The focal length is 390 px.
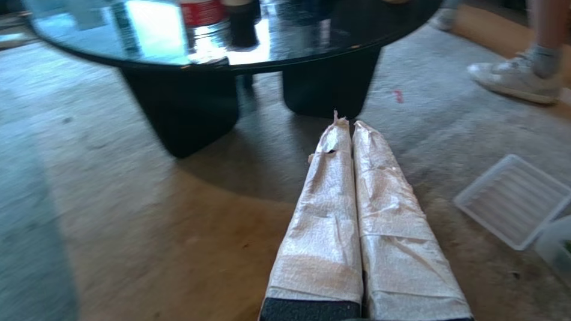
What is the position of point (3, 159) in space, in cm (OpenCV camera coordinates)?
(-74.3, -0.4, 108.1)

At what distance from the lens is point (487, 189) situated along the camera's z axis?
3.115 ft

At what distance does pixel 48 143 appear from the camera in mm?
1123

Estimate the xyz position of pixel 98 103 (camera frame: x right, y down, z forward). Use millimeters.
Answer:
(-577, -176, 1240)

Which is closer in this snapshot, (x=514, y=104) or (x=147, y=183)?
(x=147, y=183)

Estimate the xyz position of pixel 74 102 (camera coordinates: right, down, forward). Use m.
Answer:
(-0.651, -0.180, 1.246)

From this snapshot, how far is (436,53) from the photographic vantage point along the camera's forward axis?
1431mm

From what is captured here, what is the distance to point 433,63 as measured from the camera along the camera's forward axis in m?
1.38

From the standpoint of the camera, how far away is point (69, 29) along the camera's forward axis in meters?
0.69

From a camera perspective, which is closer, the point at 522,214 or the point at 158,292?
the point at 158,292

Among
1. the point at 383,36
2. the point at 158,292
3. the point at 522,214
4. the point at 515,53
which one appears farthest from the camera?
the point at 515,53

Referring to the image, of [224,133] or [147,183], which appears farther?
[224,133]

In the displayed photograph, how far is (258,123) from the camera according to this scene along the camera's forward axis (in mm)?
1162

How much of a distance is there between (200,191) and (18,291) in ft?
1.33

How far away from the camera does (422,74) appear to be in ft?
4.36

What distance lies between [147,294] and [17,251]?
322 mm

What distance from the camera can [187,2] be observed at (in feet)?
1.74

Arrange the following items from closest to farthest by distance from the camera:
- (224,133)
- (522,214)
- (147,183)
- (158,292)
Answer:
1. (158,292)
2. (522,214)
3. (147,183)
4. (224,133)

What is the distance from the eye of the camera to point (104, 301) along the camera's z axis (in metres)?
0.80

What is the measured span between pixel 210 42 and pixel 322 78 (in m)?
0.55

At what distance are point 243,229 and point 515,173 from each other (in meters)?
0.71

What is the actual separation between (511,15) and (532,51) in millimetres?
626

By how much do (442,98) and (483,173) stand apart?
0.33 metres
